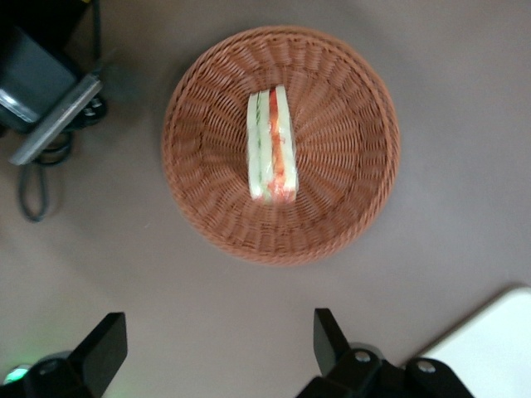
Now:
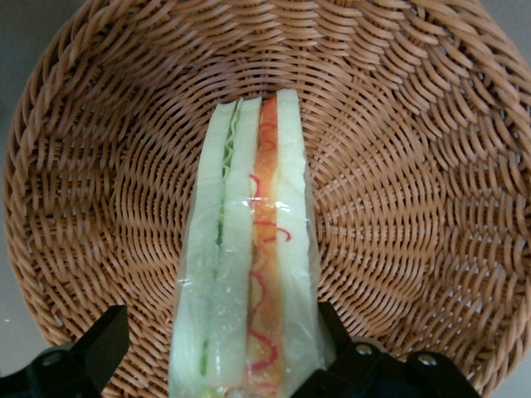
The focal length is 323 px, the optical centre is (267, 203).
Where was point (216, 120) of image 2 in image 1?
[251, 102]
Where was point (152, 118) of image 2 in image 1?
[218, 107]
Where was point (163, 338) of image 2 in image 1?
[233, 214]
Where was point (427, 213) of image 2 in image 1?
[351, 133]
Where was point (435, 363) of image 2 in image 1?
on the gripper
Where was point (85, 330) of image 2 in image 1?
[200, 209]
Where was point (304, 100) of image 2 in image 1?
[287, 89]
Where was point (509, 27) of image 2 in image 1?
[374, 44]
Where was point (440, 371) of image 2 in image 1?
on the gripper
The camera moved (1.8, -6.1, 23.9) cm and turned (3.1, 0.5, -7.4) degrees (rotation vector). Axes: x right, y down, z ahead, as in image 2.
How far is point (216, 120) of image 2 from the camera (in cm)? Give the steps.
Same point in image 1: (251, 102)
Lens distortion: small
Without the rotation = (251, 102) rotated by (-3.1, -0.5, 7.4) degrees = (260, 119)
Shift in x = 260 - 216 = 44 px
Pixels from centre = 260 - 267 = -7 px
Depth = (focal length * move right - pixels from centre * move ahead) / shift = (323 * 1.8 - (-7) * 23.9) / 44 = (581.4 - (-167.3)) / 44 = 748.7 / 44 = 17.0 cm
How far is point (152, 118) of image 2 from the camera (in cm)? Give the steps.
Same point in image 1: (218, 107)
Lens distortion: small
Without the rotation = (218, 107) rotated by (-3.1, -0.5, 7.4) degrees = (227, 120)
Shift in x = 227 - 152 = 75 px
Pixels from centre = 227 - 267 = -40 px
Depth = (focal length * move right - pixels from centre * move ahead) / shift = (323 * 1.8 - (-40) * 23.9) / 75 = (581.4 - (-956)) / 75 = 1537.4 / 75 = 20.5 cm
